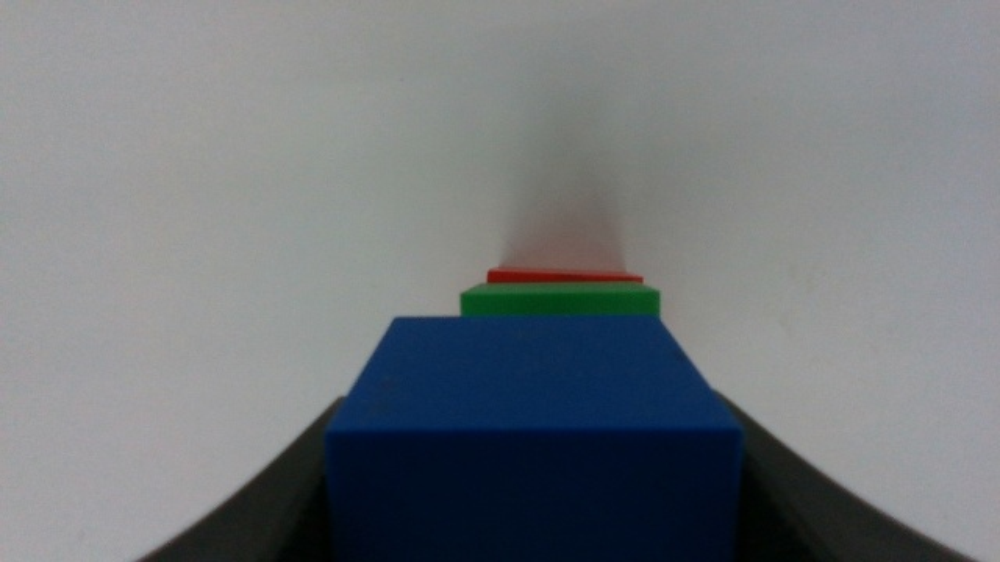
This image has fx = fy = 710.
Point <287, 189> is 0 mm above the table.
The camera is 269 mm above the table.
